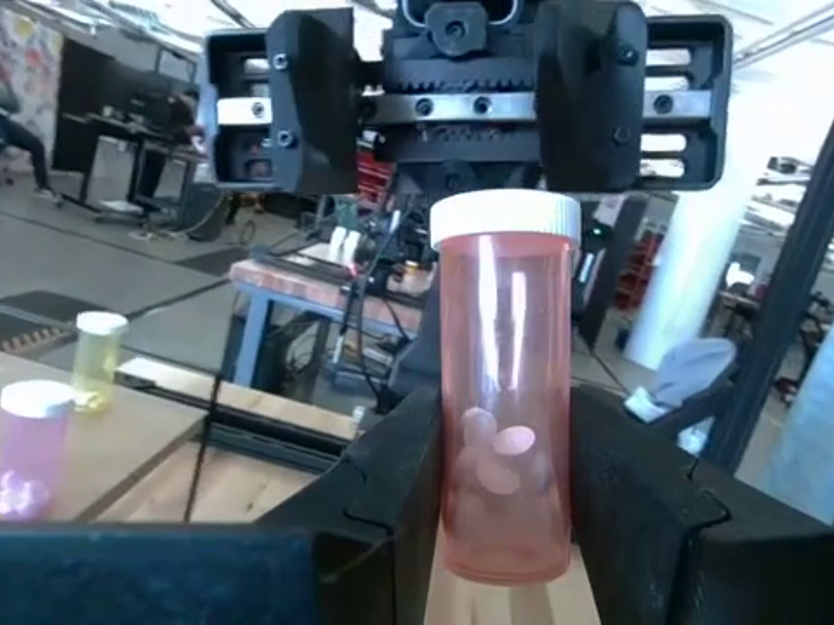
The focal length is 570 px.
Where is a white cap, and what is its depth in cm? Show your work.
Pixel: (492, 210)
Edge pixels: (429, 219), (580, 214)
Apparent span = sqrt((580 - 429)^2 + (219 - 214)^2) = 151 px
True span: about 2.6 cm
Depth = focal length * true span / apparent span = 570 * 2.6 / 151 = 9.8 cm
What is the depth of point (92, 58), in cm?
492.8
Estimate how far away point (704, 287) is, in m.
4.689
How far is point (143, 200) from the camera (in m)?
5.294
